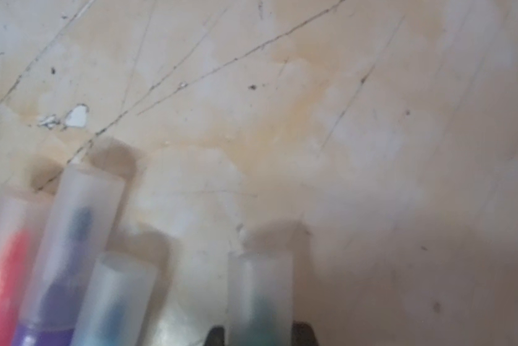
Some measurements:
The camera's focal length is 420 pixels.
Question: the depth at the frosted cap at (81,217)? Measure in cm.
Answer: 11 cm.

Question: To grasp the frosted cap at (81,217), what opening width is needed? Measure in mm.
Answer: 14 mm.

